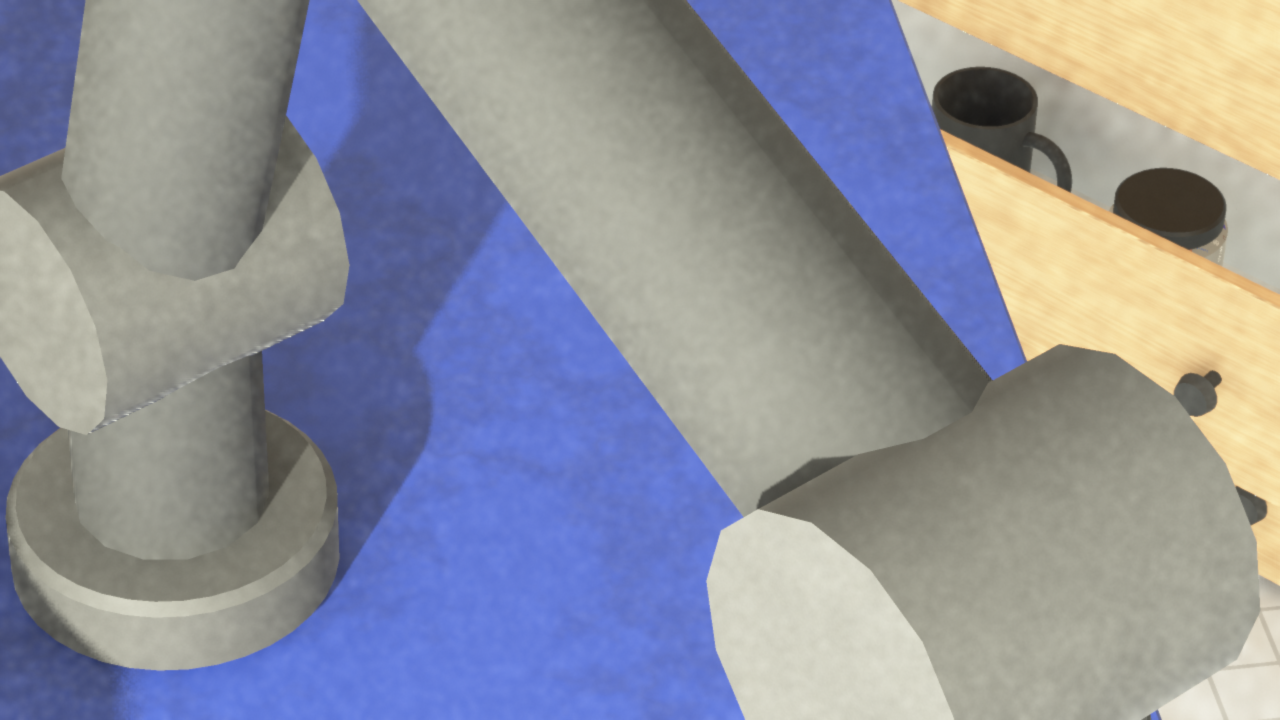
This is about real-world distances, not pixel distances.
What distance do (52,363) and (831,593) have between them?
494 millimetres

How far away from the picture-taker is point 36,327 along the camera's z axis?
53.14 inches

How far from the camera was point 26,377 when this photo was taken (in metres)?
1.375

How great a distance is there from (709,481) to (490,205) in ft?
0.636

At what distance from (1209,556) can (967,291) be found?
0.657 meters

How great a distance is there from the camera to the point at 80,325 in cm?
131.8

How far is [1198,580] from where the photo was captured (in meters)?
0.950

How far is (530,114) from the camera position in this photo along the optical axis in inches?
40.33

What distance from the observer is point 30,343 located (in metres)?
1.360

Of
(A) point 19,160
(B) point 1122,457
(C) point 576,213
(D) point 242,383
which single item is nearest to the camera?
(B) point 1122,457

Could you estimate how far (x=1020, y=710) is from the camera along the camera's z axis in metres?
0.923

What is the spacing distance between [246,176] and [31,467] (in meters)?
0.213

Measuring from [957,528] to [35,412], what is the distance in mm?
685

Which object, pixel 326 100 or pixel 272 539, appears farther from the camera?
pixel 326 100

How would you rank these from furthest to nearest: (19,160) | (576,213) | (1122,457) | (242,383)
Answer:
(19,160) → (242,383) → (576,213) → (1122,457)

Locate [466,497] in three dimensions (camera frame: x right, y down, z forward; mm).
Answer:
(-67, 53, 1501)

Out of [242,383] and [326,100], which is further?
[326,100]

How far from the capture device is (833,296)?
3.212 feet

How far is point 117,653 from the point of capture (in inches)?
55.78

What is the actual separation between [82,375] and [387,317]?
26.4 cm

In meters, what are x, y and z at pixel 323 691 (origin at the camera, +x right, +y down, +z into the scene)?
(-0.116, 0.121, 1.419)

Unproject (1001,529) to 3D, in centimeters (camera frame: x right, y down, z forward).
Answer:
(8.7, 4.1, 92.8)

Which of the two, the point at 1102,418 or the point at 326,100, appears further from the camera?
the point at 326,100
